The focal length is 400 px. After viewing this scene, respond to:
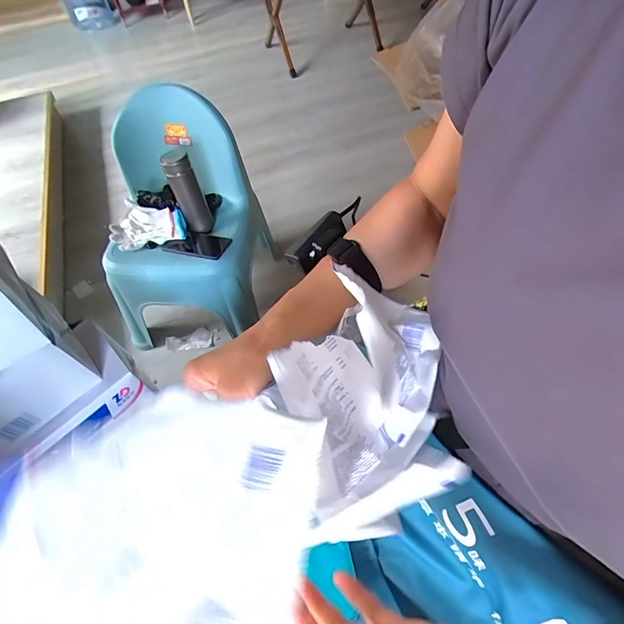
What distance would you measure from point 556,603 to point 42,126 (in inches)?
77.19

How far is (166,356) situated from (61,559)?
3.073 ft

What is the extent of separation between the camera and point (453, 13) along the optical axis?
3.163 feet

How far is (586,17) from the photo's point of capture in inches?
6.54

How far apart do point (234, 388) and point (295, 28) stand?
229.9 cm

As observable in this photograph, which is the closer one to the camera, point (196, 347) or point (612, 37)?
point (612, 37)

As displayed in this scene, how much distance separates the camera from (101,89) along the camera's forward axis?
1811 millimetres

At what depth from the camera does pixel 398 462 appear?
31.7cm

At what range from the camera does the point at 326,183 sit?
4.921 feet

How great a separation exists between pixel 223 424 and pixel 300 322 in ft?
0.537

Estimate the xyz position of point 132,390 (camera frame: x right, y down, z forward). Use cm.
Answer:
(-31.5, 13.8, 70.8)

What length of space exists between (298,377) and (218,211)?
816mm

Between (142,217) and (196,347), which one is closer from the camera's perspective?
(142,217)

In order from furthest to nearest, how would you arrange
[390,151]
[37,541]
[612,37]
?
1. [390,151]
2. [37,541]
3. [612,37]

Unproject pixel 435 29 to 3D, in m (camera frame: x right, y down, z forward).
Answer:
(0.291, -0.663, 0.949)

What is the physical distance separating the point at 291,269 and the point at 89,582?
41.97 inches

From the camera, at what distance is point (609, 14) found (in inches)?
6.17

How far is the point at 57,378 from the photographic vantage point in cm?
64.4

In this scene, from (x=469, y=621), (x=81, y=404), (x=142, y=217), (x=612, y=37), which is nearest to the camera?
(x=612, y=37)

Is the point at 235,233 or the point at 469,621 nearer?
the point at 469,621

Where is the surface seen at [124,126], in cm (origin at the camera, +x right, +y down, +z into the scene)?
(-41.5, -41.1, 89.6)

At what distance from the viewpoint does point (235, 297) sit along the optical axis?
0.962m

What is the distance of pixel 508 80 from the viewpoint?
203 mm
